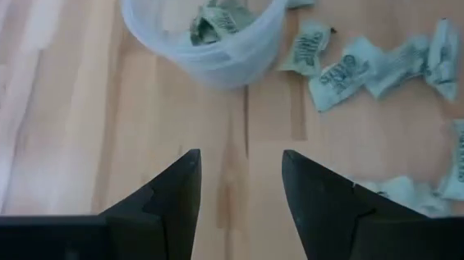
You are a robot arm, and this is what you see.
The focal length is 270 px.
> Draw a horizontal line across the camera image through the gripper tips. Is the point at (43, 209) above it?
No.
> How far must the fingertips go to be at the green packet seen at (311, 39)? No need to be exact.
The separation between the fingertips and the green packet seen at (311, 39) measures 14 centimetres.
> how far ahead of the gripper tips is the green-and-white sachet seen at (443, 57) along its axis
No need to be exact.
The approach depth from the fingertips to the green-and-white sachet seen at (443, 57) is about 8 centimetres.
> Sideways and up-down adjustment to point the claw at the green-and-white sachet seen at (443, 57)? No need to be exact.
The sideways and vertical offset from the gripper's axis to the green-and-white sachet seen at (443, 57) is 14 centimetres to the right and 3 centimetres up.
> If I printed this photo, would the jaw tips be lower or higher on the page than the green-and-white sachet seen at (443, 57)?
In the photo, the jaw tips appear lower than the green-and-white sachet seen at (443, 57).
